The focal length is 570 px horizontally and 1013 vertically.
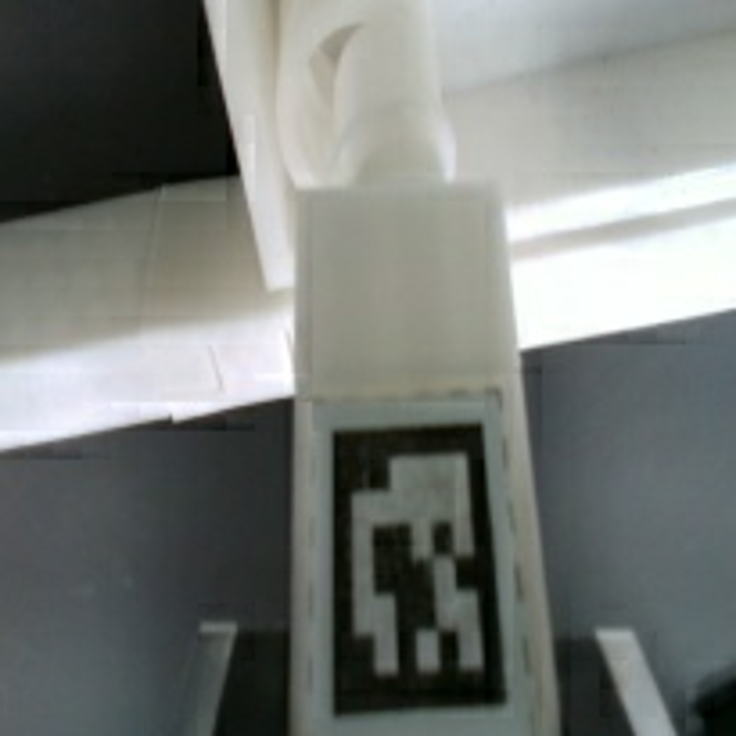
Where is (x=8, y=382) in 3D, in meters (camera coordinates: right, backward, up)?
(-0.093, -0.149, -0.002)

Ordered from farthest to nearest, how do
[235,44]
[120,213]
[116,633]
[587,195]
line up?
[116,633] > [120,213] > [587,195] > [235,44]

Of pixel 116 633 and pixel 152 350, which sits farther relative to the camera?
pixel 116 633

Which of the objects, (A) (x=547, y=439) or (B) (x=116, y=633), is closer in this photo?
(A) (x=547, y=439)

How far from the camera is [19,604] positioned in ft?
0.879

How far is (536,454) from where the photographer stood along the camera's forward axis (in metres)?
0.230

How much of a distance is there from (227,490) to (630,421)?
16.2cm

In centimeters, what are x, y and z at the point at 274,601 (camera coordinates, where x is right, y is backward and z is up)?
(-4.6, -27.8, -6.4)

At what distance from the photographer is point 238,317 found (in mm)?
144

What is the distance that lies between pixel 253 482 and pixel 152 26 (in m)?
0.118

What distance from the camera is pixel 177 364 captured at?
149 mm

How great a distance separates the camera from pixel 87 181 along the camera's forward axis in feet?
0.517

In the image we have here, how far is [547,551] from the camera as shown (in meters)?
0.269

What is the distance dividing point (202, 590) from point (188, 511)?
41 mm

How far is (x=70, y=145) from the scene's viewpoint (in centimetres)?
15.2

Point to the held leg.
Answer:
(407, 475)

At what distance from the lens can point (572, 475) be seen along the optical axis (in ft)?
0.787

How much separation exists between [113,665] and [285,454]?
148 millimetres
